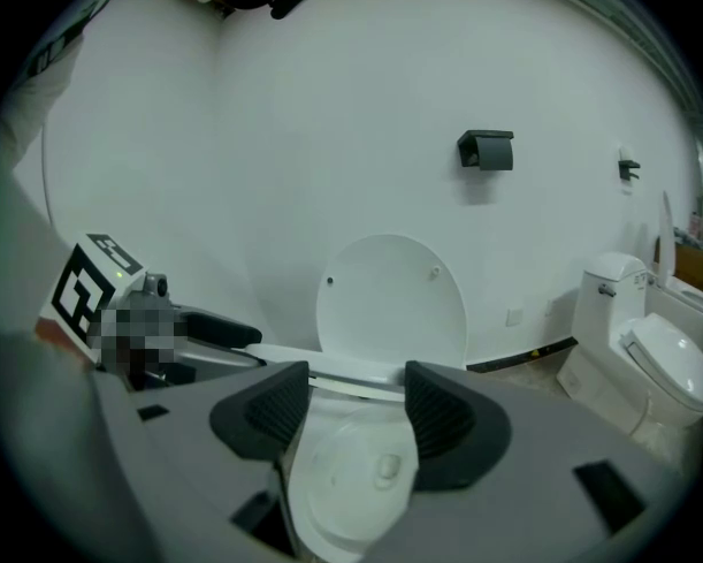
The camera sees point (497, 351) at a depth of 0.698 m.
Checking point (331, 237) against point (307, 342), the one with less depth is point (331, 237).
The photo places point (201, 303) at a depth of 0.562 m.
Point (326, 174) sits 0.583 m from the camera.
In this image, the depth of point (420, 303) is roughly 0.364 m.
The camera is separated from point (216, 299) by 0.634 m.
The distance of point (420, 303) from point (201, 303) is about 0.767 m.
